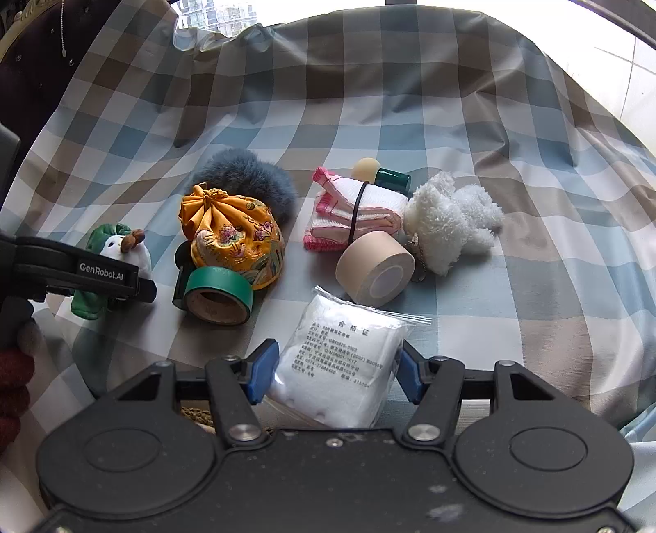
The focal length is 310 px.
Question: Which sits further from the lens, the white fluffy toy seen at column 447, row 222 or the point at column 334, row 406?
Answer: the white fluffy toy seen at column 447, row 222

Question: Which sits further from the lens, the orange pouch seen at column 234, row 238 or the blue-grey fur puff seen at column 246, row 176?
Answer: the blue-grey fur puff

Question: Which sits further from the lens, the point at column 382, row 109 or the beige tape roll seen at column 375, row 267?
Answer: the point at column 382, row 109

Question: Which sits further from the lens, the point at column 546, row 398 or the point at column 146, row 255?
Answer: the point at column 146, row 255

Question: Which sits further from the lens, the point at column 215, row 389 or the point at column 322, row 218?
Answer: the point at column 322, row 218

